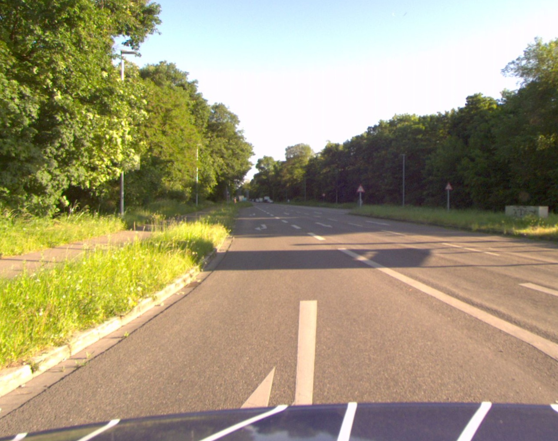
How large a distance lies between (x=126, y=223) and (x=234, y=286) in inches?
492

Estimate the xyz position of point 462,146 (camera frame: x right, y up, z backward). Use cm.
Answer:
(2244, 895, -4423)

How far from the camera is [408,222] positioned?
23492 millimetres

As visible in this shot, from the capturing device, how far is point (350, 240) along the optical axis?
601 inches

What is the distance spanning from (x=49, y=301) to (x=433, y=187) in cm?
5699

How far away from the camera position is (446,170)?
151 ft

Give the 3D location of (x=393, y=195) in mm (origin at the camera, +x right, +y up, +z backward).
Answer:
(19513, 4036, -63034)

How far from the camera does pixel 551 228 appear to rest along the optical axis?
14375mm

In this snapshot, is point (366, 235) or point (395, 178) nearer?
point (366, 235)

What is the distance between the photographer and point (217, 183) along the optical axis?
6790 centimetres

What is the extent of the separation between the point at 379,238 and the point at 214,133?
6344 centimetres

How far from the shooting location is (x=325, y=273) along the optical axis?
9018 mm

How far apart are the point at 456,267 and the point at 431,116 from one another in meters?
65.4

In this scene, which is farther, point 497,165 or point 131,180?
point 497,165

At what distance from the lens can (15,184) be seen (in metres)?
14.3

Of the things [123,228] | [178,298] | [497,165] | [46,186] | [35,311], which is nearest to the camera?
[35,311]

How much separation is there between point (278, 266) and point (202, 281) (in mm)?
1979

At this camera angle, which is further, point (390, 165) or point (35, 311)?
point (390, 165)

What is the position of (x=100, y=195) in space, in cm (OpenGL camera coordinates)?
(-768, 118, -1974)

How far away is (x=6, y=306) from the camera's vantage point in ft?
18.3

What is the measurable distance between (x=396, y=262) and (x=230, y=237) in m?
9.89

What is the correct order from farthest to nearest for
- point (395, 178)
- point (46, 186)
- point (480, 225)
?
point (395, 178), point (480, 225), point (46, 186)

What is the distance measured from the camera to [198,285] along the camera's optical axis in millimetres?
8700
